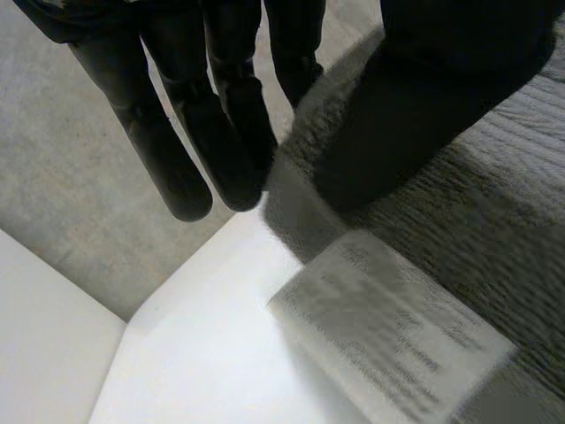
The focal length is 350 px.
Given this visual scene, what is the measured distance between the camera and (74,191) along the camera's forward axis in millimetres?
512

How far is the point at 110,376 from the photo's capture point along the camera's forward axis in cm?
41.9

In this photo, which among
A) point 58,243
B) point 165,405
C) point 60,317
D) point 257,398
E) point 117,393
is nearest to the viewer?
point 257,398

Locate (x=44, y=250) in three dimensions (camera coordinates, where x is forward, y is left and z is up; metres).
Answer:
(0.520, 0.359, -0.057)

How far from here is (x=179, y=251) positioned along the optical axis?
0.564 metres

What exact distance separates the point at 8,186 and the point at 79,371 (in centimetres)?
28.3

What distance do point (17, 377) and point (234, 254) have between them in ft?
0.824

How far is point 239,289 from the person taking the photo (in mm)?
343

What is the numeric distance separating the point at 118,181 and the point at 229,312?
1.033 feet

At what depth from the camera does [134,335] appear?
47.6cm

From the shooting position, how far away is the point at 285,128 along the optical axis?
21.92 inches

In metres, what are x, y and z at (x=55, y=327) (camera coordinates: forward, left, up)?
(0.433, 0.286, -0.145)

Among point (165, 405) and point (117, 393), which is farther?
point (117, 393)

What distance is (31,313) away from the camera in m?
0.420

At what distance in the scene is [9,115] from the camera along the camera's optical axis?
18.62 inches

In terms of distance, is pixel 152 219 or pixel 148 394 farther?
pixel 152 219

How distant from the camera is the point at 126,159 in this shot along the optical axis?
0.517 metres

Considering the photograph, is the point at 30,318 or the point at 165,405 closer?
the point at 165,405

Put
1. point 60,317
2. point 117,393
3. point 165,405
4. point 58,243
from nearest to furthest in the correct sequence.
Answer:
point 165,405
point 117,393
point 60,317
point 58,243

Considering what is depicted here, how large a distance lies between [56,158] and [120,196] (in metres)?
0.100

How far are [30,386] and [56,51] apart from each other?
41.5 cm

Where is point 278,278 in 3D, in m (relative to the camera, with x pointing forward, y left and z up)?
(0.303, 0.004, -0.058)

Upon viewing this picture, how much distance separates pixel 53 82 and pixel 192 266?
31.9 cm
